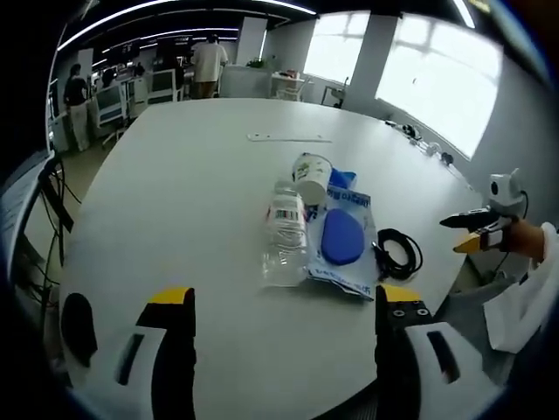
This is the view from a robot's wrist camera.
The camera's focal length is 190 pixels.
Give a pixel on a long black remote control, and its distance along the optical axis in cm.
Not in the image.

The spot at pixel (434, 190) — depth?
55.9 cm.

Give the pixel coordinates of the paper cup.
(312, 173)

Depth of the spot at pixel (220, 110) from the viewer?
66.2 cm.

Give a pixel on a white table, and its distance along the optical axis in cm.
(175, 175), 32.5 cm

How far does the camera sit from the thin white strip?
54.6 cm.

